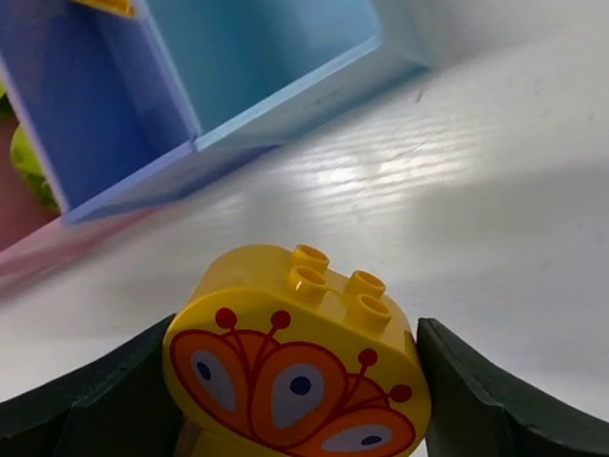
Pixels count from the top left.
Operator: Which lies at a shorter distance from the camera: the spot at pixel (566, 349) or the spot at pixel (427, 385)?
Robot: The spot at pixel (427, 385)
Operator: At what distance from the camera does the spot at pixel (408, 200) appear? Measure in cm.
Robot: Around 24.1 centimetres
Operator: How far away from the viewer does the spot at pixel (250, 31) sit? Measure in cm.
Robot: Around 25.5 centimetres
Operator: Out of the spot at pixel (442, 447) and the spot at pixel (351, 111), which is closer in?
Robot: The spot at pixel (442, 447)
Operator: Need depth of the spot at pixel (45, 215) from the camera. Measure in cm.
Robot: Around 30.7 centimetres
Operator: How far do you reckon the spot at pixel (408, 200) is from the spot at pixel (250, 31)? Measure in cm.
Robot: Around 10.6 centimetres
